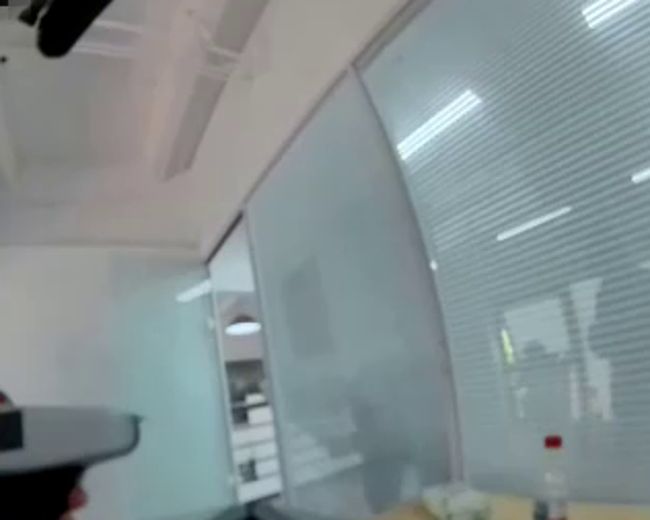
The range from the camera to the spot at pixel [406, 175] is 1.14 m.
The spot at pixel [435, 255] lies at roughly 1.01 m from the camera.
The z-distance from the camera to the spot at pixel [79, 397] is 1.58 m.
The spot at pixel [95, 177] sits 2.53 m from the camera.
From the viewpoint of this photo, the spot at pixel [179, 272] is 2.54 m away.
The range from the camera to the spot at pixel [395, 171] is 1.17 m.
The estimated distance from the spot at pixel [395, 171] to the spot at pixel [179, 272] is 2.06 m.
